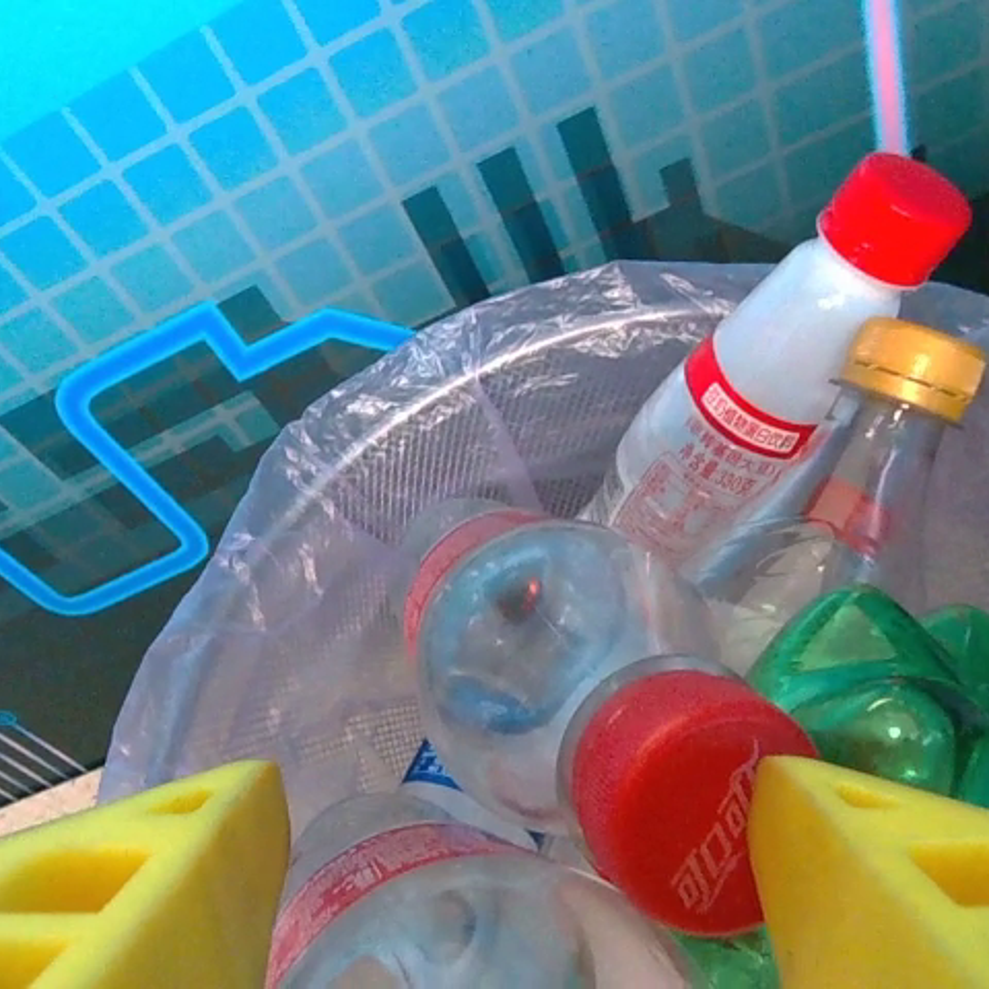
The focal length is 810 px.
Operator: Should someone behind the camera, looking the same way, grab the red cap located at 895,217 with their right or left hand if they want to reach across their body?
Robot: Left
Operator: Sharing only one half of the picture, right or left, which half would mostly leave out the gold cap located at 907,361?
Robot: Left
